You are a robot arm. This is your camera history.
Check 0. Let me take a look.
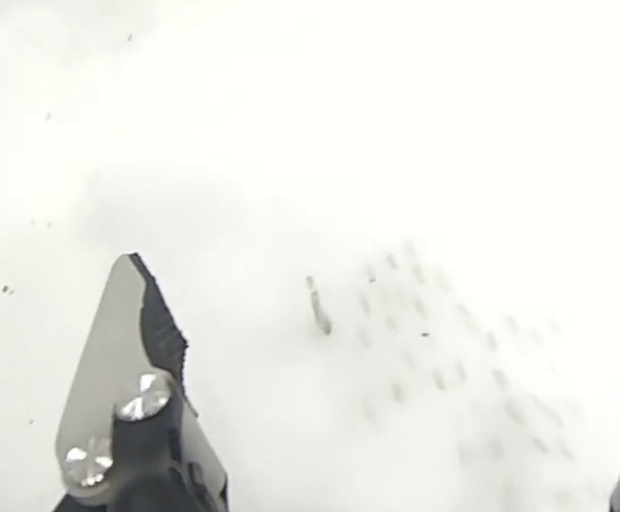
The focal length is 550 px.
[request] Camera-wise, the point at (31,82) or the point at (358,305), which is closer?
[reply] The point at (358,305).
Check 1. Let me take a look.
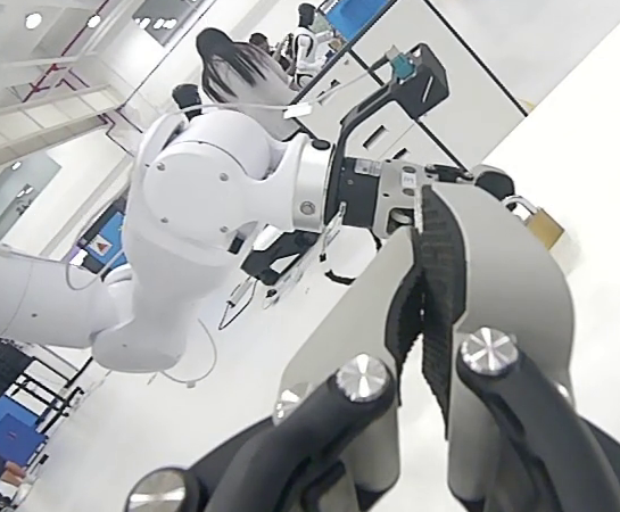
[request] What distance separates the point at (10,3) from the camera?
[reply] 5101 mm.
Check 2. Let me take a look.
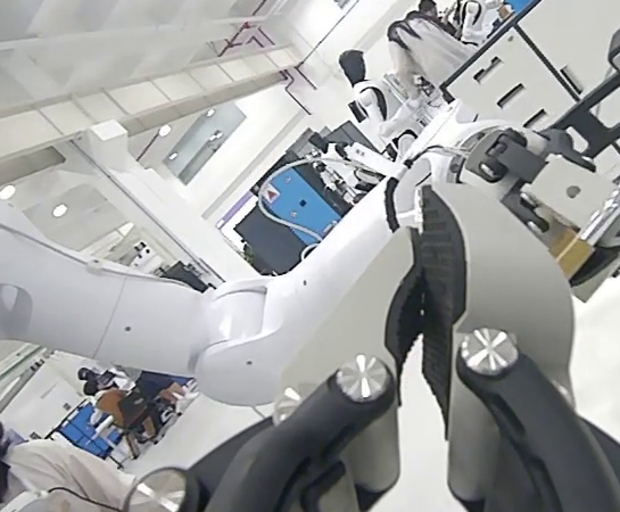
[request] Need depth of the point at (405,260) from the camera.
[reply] 114 mm.
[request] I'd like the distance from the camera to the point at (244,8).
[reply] 6141 mm.
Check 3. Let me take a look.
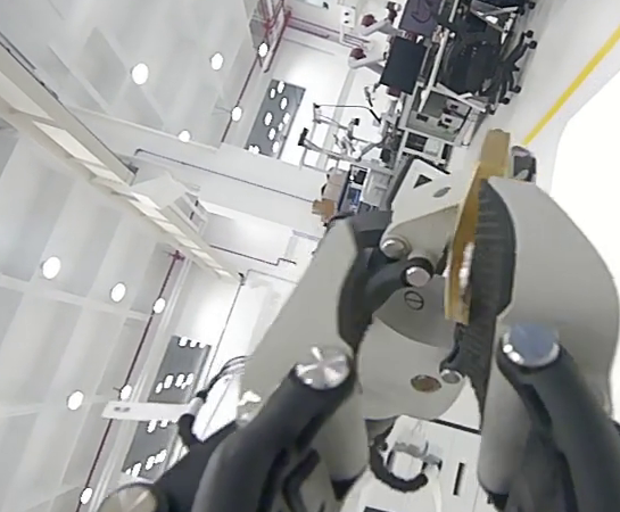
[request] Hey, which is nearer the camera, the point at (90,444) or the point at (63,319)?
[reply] The point at (63,319).
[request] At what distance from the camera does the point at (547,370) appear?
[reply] 80 mm.
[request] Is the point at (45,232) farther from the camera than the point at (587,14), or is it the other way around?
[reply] The point at (45,232).
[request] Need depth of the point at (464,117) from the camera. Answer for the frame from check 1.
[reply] 2304 mm.
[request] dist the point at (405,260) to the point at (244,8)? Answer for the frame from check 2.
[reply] 6695 mm.
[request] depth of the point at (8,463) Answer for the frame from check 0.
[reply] 208 mm.
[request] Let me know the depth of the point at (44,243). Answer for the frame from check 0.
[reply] 242 mm.
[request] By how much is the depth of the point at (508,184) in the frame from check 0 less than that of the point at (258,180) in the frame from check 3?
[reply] 4883 mm.
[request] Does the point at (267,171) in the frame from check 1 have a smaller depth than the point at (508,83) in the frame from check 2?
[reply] Yes.
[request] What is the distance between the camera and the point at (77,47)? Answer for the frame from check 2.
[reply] 4938 mm.
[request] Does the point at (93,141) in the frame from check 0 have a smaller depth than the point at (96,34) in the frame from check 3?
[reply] Yes.
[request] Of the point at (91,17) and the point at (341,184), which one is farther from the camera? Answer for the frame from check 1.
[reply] The point at (91,17).
